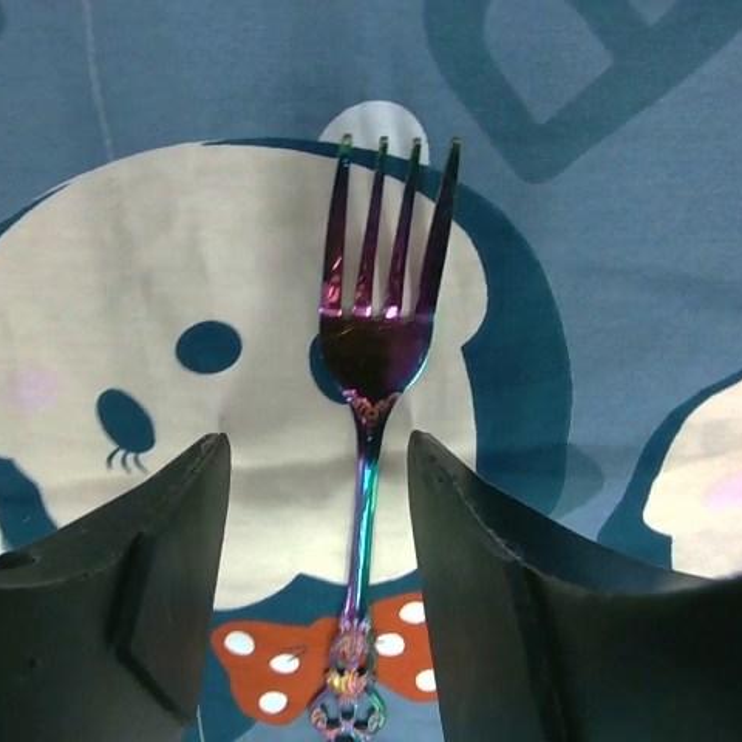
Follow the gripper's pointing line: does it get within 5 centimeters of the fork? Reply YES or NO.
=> YES
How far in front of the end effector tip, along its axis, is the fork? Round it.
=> About 1 centimeter
